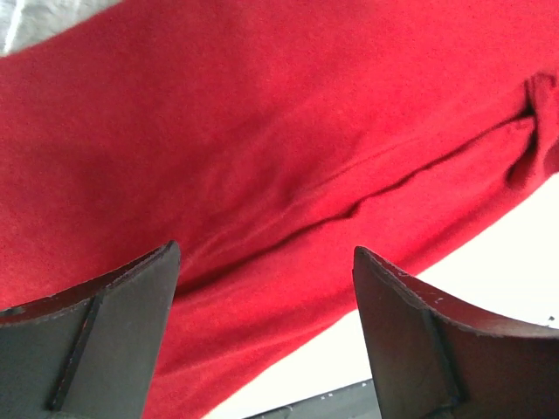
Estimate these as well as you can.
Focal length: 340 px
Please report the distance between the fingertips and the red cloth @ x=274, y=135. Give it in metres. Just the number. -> 0.056
